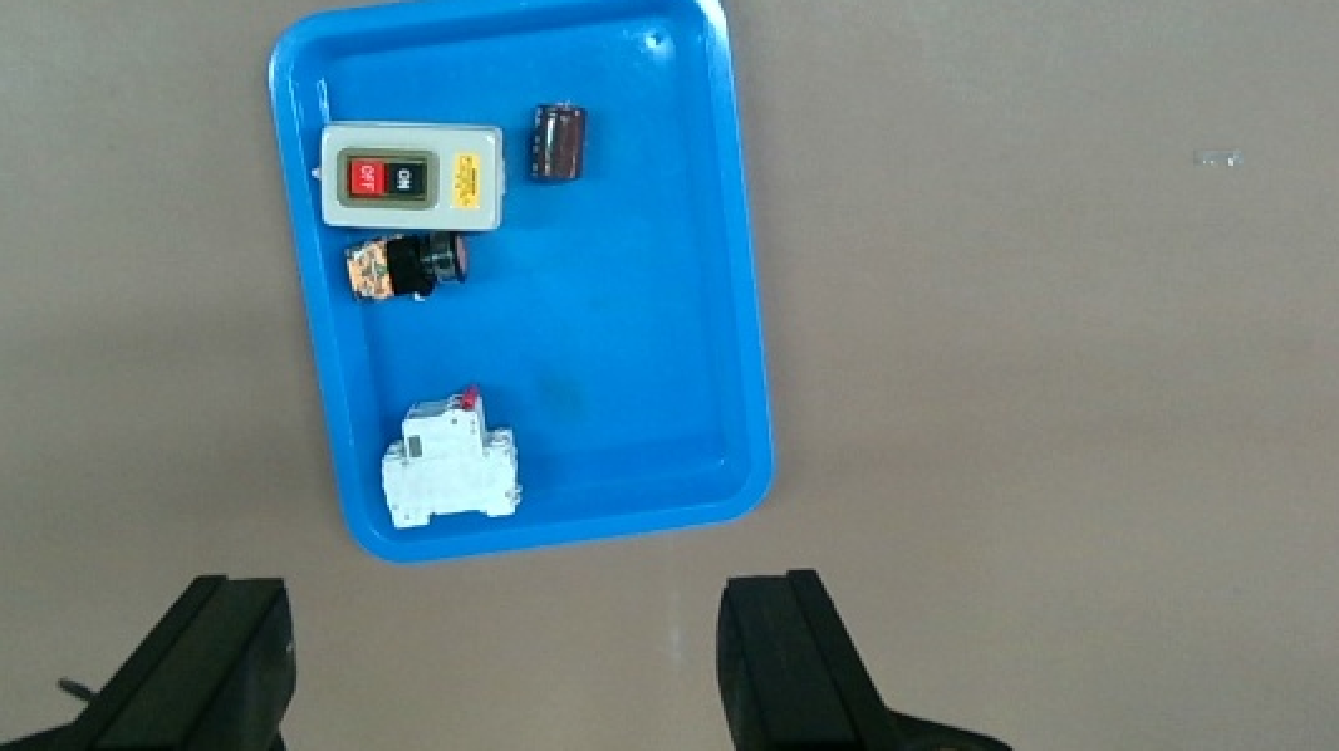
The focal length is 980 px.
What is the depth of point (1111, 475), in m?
0.626
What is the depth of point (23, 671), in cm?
63.7
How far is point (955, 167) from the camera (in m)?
0.594
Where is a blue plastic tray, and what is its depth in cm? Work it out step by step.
Location: (601, 322)
Endpoints: (305, 296), (746, 237)
Apparent size = √((746 - 305)² + (296 - 237)²) = 445 px
Physical size ≈ 26.0 cm
Depth = focal length · physical size / apparent size = 980 · 26.0 / 445 = 57.3 cm
